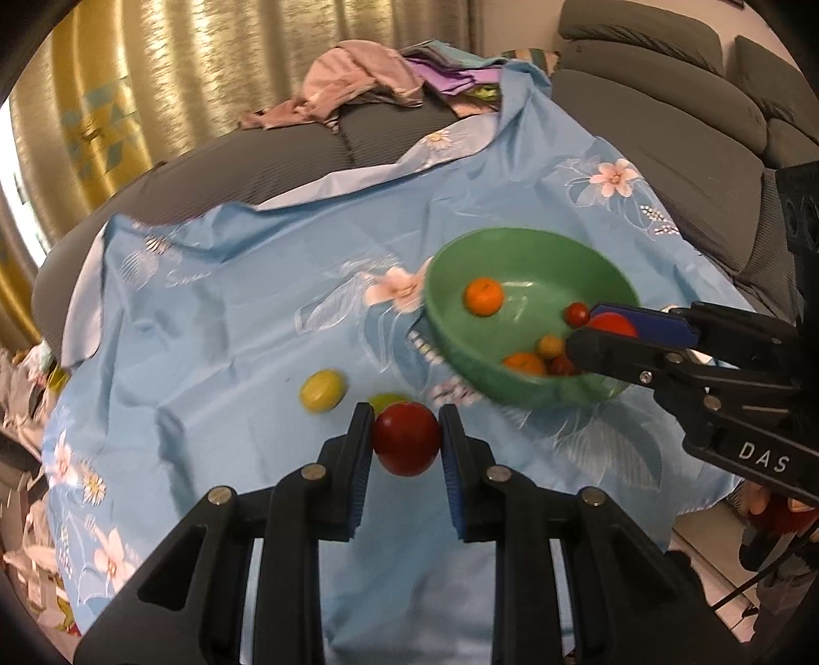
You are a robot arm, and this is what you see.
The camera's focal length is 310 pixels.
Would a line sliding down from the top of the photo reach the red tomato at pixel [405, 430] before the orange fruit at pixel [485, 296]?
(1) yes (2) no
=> (2)
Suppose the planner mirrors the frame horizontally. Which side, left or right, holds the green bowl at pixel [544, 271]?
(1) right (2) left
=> (2)
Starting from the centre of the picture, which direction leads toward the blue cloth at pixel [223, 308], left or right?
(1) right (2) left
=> (2)
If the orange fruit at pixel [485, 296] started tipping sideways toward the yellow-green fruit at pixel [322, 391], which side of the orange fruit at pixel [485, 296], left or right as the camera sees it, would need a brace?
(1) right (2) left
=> (2)
